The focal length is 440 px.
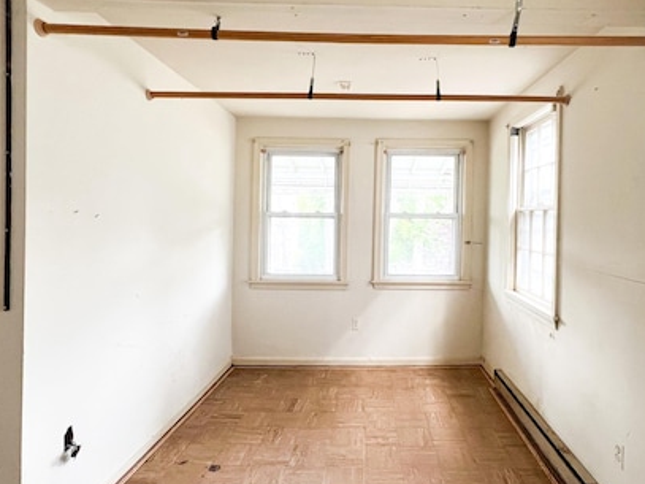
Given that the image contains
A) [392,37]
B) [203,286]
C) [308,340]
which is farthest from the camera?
[308,340]

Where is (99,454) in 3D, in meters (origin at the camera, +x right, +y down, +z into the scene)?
(-1.07, 1.04, 2.34)

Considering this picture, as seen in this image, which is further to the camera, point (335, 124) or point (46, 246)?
point (335, 124)

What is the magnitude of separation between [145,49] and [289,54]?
2.72 ft

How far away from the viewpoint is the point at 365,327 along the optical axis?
14.0 ft

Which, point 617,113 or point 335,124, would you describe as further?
point 335,124

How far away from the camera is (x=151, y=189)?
275 cm

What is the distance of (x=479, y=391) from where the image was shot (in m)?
3.59

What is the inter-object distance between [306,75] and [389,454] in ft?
7.96

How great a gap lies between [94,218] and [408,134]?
2845 mm

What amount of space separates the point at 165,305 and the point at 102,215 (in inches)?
35.2

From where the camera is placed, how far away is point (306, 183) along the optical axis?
14.1ft

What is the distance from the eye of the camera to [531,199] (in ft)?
10.2

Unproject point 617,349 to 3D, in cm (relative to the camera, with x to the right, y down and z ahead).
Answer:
(134, 49, 187)

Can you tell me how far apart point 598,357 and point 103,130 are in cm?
267

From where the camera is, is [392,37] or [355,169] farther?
[355,169]

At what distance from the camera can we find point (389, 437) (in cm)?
288

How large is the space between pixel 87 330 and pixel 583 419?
251 cm

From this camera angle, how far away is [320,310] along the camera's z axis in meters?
4.30

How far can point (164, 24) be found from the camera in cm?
212

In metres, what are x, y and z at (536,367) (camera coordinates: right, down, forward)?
(1.46, 0.84, 2.85)

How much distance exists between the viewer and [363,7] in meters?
1.63

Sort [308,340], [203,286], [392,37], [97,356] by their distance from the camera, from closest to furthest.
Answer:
[392,37], [97,356], [203,286], [308,340]
